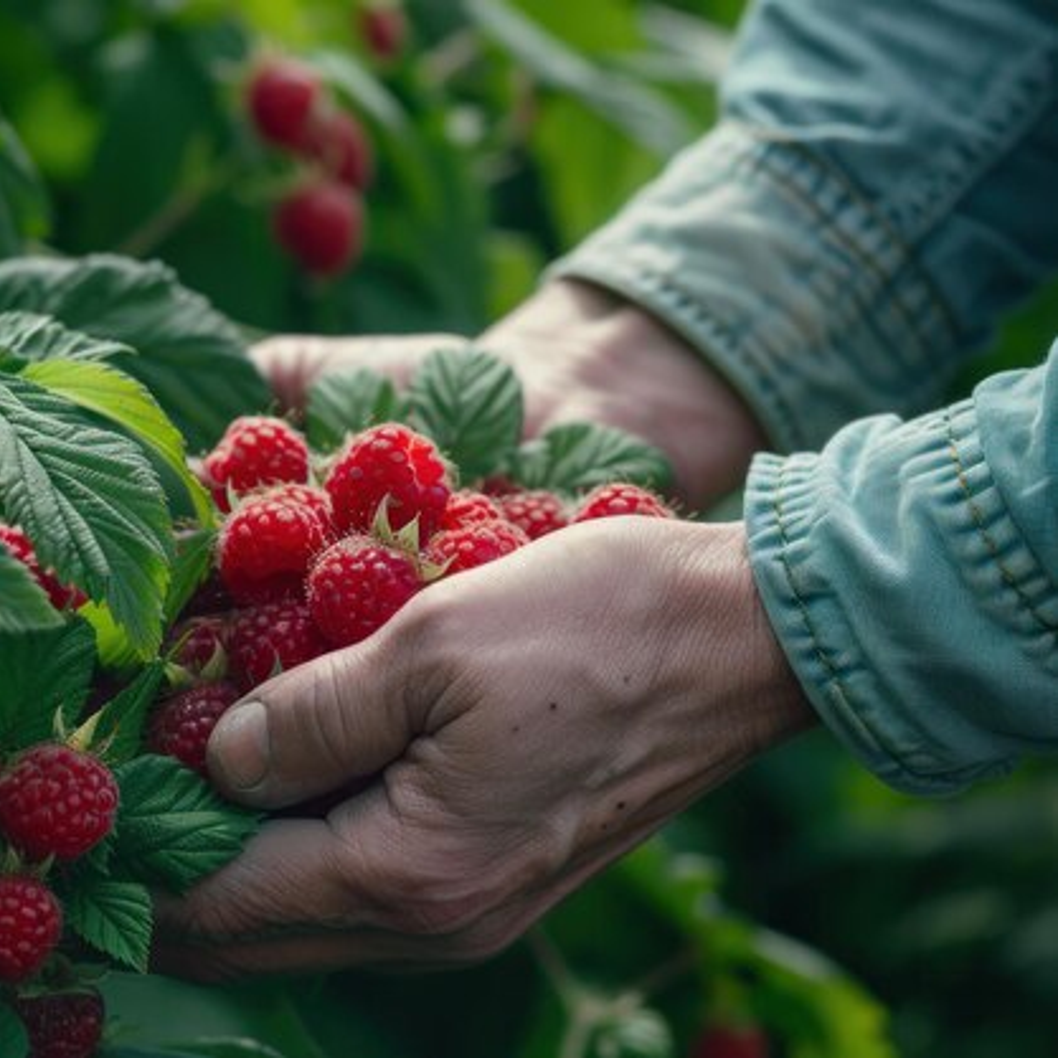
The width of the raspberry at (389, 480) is 23 millimetres.
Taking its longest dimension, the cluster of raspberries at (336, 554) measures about 90 millimetres.
